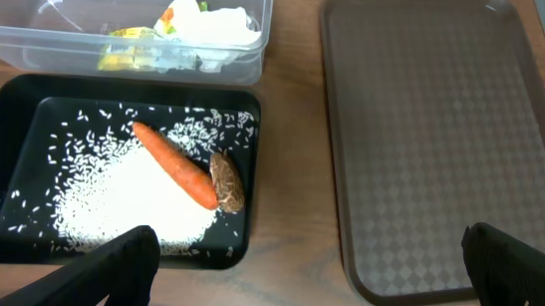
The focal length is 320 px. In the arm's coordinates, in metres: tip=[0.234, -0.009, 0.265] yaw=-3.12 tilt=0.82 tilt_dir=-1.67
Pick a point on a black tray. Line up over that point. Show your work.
Black tray: at (41, 100)
Going straight down, the gripper lands at: (279, 245)
Error right in the picture: about -0.283 m
Error up in the picture: about 0.156 m
Picture right, in the arm's axes = (cos(yaw), sin(yaw)) = (cos(-3.12), sin(-3.12)) = (-1.000, -0.022)
Picture up, in the arm's axes = (-sin(yaw), cos(yaw)) = (0.022, -1.000)
Move = error right * picture right + error up * picture up = -0.283 * (-1.000, -0.022) + 0.156 * (0.022, -1.000) = (0.286, -0.150) m
Target = tip + move = (0.234, -0.009) + (0.286, -0.150) = (0.520, -0.159) m
Distance to move = sqrt(0.286^2 + (-0.150)^2) = 0.323 m
Lined up before moving (within 0.02 m)? 0.323 >= 0.02, so no
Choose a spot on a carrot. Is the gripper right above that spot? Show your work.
Carrot: at (186, 174)
Going straight down, the gripper lands at: (279, 245)
Error right in the picture: about -0.101 m
Error up in the picture: about 0.069 m
Picture right, in the arm's axes = (cos(yaw), sin(yaw)) = (cos(-3.12), sin(-3.12)) = (-1.000, -0.022)
Picture up, in the arm's axes = (-sin(yaw), cos(yaw)) = (0.022, -1.000)
Move = error right * picture right + error up * picture up = -0.101 * (-1.000, -0.022) + 0.069 * (0.022, -1.000) = (0.103, -0.067) m
Target = tip + move = (0.234, -0.009) + (0.103, -0.067) = (0.337, -0.076) m
Distance to move = sqrt(0.103^2 + (-0.067)^2) = 0.123 m
Lined up (within 0.02 m)? 0.123 >= 0.02, so no
